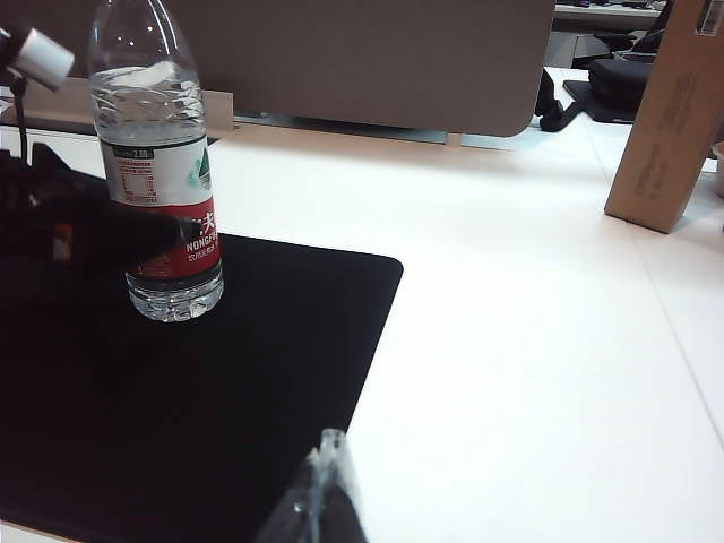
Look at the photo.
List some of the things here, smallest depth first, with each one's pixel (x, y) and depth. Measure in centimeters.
1. black mat: [117, 424]; 28.1 cm
2. brown cardboard box: [678, 120]; 48.2 cm
3. gray desk divider panel: [451, 66]; 68.1 cm
4. black mat: [582, 92]; 102.0 cm

